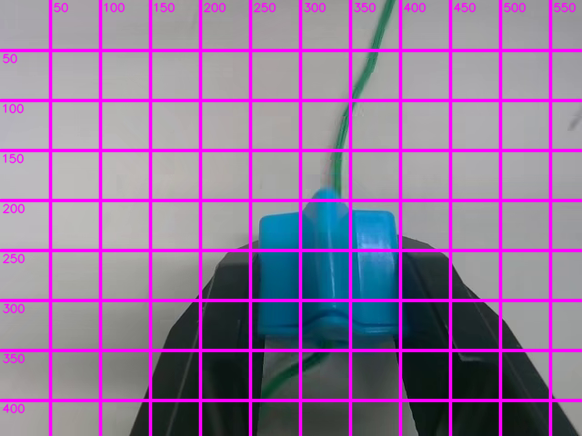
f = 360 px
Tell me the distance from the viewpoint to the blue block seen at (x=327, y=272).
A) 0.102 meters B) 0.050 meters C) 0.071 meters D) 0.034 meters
C
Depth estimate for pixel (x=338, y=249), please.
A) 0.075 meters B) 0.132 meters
A
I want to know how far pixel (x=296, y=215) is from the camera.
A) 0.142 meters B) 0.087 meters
B
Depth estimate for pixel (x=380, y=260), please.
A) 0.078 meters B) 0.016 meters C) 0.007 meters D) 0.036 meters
A
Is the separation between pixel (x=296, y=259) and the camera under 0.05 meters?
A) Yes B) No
B
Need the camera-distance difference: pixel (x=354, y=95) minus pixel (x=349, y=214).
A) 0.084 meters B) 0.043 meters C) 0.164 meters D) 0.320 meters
B
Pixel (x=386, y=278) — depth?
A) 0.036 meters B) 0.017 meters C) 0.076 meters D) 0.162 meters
C
